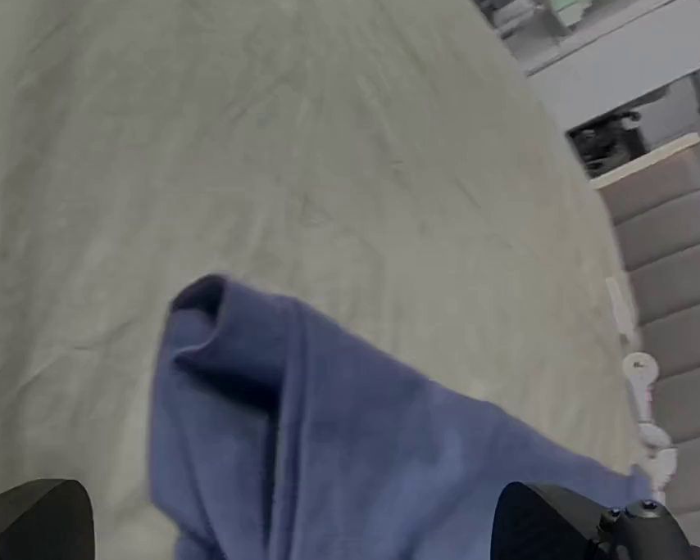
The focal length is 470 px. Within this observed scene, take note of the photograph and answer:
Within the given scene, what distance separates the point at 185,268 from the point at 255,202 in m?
0.043

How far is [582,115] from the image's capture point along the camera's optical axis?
2751mm

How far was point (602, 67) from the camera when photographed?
2.868 m

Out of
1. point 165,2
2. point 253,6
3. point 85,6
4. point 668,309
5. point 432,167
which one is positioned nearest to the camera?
point 85,6

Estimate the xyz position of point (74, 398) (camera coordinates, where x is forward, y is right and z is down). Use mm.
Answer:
(91, -61, 27)

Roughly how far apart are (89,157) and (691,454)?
3.989 ft

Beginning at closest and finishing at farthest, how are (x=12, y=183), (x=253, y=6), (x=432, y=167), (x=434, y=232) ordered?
(x=12, y=183) → (x=253, y=6) → (x=434, y=232) → (x=432, y=167)

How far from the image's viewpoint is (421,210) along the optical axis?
0.913 ft

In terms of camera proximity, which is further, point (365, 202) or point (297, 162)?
point (365, 202)

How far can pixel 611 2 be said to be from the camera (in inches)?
126.77

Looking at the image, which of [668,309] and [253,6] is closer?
[253,6]

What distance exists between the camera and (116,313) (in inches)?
4.19

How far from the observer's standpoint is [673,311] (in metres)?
1.030

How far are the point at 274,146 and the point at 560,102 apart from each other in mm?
3402

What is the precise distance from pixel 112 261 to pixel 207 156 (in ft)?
0.182

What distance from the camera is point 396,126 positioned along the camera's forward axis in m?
0.291

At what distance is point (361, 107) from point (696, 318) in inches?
45.17

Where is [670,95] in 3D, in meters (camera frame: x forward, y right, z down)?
(2.295, 1.985, -1.096)

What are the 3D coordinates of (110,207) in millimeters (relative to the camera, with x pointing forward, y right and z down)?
(112, -63, -19)

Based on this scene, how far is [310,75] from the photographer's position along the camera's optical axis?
0.222 m

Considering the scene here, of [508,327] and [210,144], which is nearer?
[210,144]

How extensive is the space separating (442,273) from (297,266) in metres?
0.128

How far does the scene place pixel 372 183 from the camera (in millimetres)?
239
